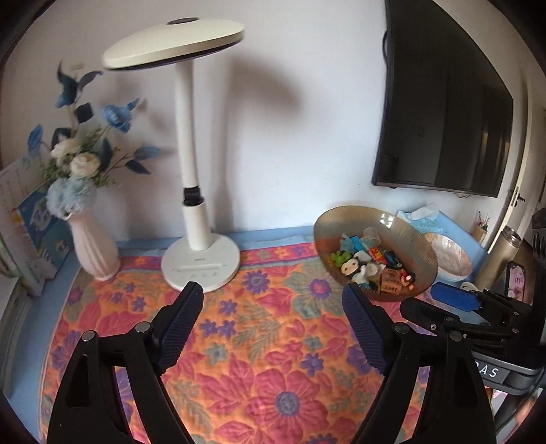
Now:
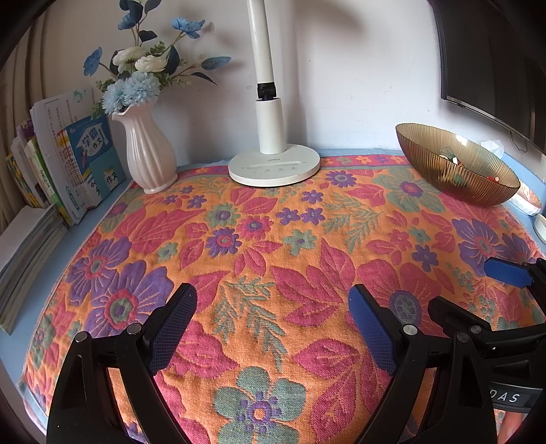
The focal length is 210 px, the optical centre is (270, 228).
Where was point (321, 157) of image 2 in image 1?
[243, 251]
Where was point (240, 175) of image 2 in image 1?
[171, 279]
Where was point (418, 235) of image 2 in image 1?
[311, 343]
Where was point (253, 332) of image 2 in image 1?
[192, 415]
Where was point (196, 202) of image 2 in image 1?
[139, 304]
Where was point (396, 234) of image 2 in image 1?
[291, 344]
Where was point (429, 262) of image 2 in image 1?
[314, 368]
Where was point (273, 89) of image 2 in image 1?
[197, 193]
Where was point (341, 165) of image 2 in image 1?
[259, 262]
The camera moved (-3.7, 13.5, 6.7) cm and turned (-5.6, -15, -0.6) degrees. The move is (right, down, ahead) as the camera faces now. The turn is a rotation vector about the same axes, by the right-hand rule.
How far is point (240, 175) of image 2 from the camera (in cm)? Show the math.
In image 1: (171, 279)
Lens distortion: too large to triangulate
Estimated depth ≈ 30.7 cm
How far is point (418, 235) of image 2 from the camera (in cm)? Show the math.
In image 1: (311, 343)
Lens distortion: too large to triangulate
Estimated depth ≈ 19.1 cm
